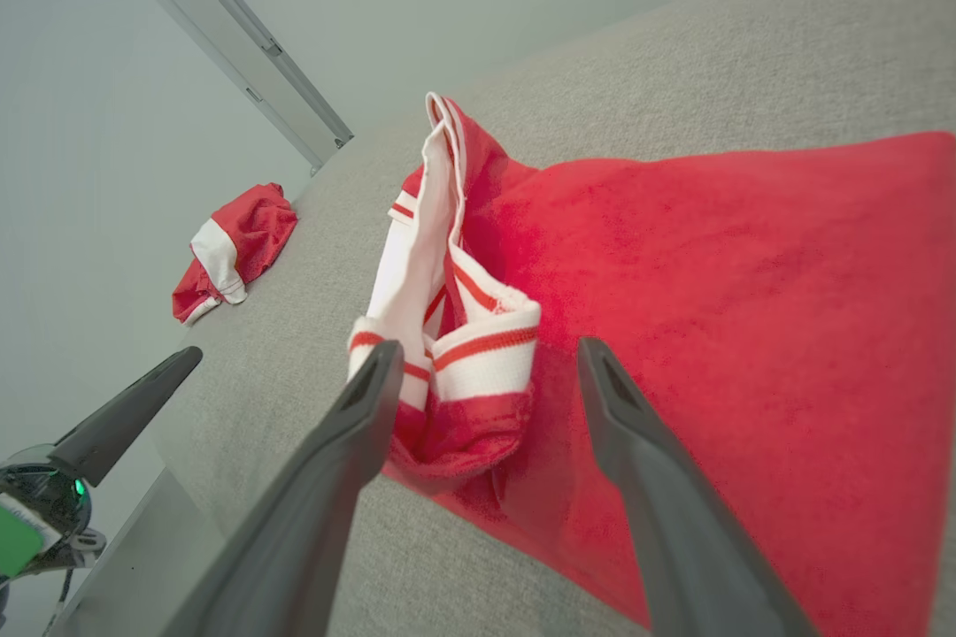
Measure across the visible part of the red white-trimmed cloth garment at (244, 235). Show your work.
Physical size ≈ 19.5 cm
Endpoints: (179, 319), (281, 188)
Size in pixels = √((281 − 179)² + (319 − 188)²) = 166 px
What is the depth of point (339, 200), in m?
0.443
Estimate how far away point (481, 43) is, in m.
0.775
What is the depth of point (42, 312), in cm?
73.9
